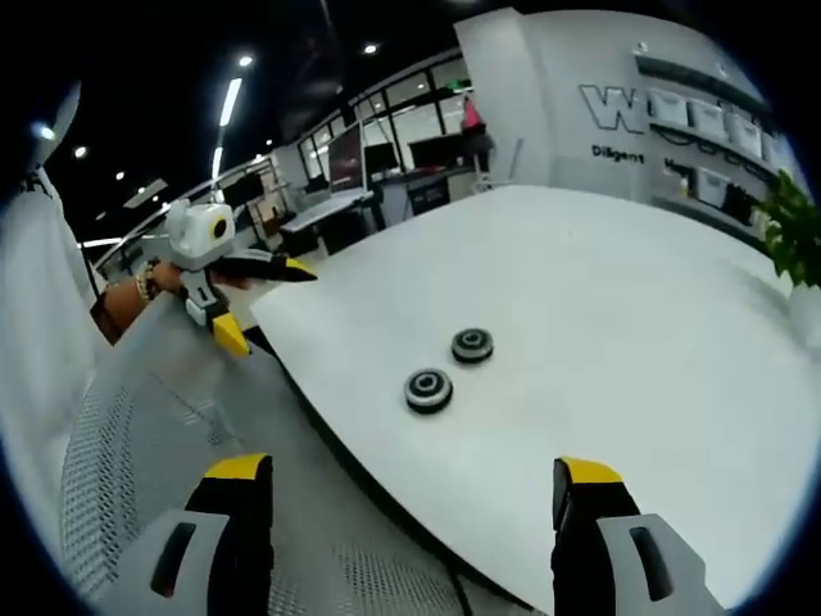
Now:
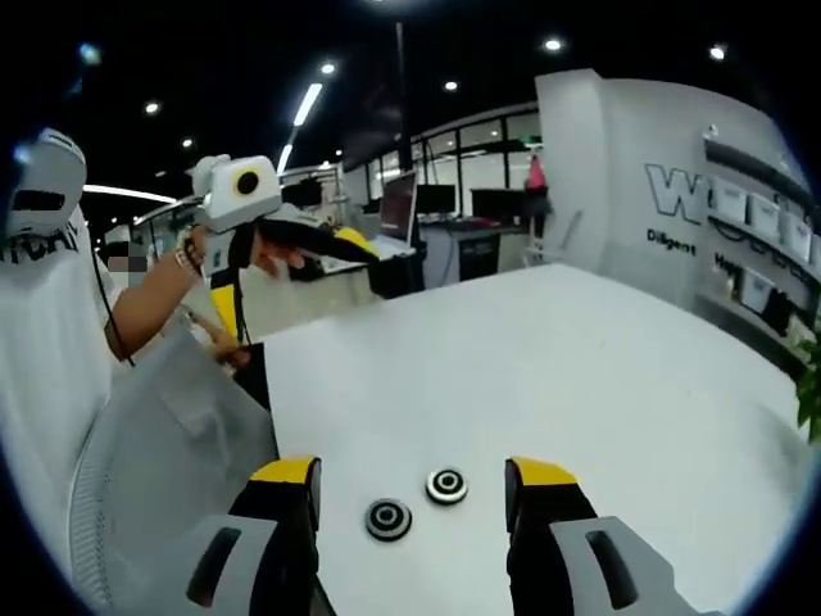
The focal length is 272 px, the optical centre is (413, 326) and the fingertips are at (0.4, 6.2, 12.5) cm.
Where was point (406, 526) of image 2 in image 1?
[447, 390]
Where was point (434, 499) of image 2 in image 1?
[463, 360]
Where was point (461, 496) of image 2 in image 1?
[487, 351]
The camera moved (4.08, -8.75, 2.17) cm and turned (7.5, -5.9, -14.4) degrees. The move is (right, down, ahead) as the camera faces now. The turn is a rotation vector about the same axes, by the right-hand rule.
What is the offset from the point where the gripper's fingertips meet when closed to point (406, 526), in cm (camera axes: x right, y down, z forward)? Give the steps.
In image 1: (447, 390)
Lens distortion: too large to triangulate
Estimated depth ≈ 19.5 cm
Right of the camera ≈ -0.7 cm
Down from the camera ≈ 17.8 cm
Offset = (right, down, depth) − fingertips = (-0.7, 17.8, 19.5) − (0.4, 6.2, 12.5) = (-1.1, 11.6, 7.0) cm
Between the fingers? no
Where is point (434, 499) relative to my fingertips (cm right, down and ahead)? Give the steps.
In image 1: (463, 360)
Lens distortion: too large to triangulate
Estimated depth ≈ 22.7 cm
Right of the camera ≈ 2.0 cm
Down from the camera ≈ 16.9 cm
Offset = (right, down, depth) − fingertips = (2.0, 16.9, 22.7) − (0.4, 6.2, 12.5) = (1.6, 10.7, 10.2) cm
Between the fingers? no
